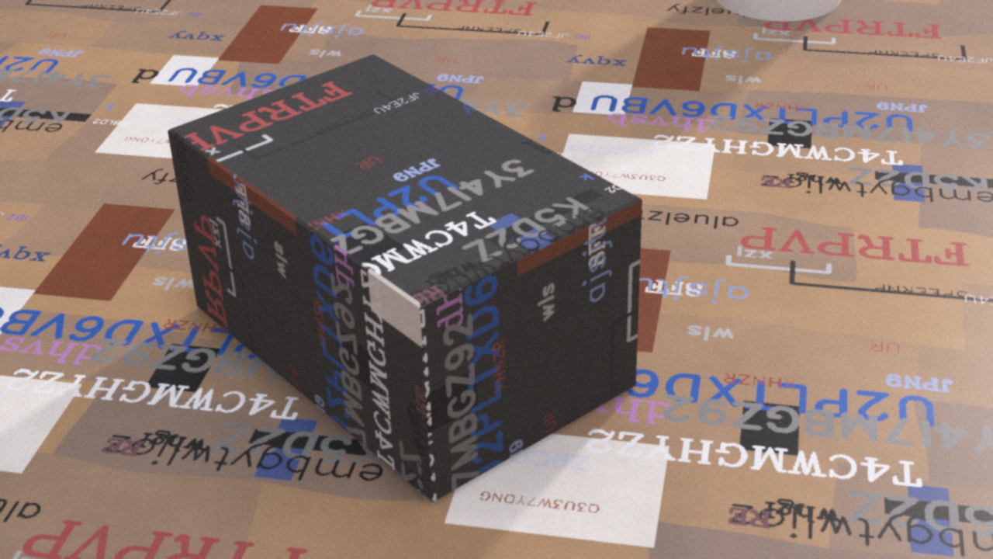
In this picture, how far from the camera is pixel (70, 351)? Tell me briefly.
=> Somewhere near 48.8 centimetres.
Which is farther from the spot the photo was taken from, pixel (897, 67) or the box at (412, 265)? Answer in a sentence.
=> Pixel (897, 67) is further.
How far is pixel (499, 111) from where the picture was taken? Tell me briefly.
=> Around 61.9 centimetres.
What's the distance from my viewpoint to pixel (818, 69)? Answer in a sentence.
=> It's about 64.4 centimetres away.
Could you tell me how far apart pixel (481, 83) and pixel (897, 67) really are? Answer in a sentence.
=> It's about 18.0 centimetres.
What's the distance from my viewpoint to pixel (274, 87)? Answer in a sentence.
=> The camera is 64.3 centimetres from pixel (274, 87).
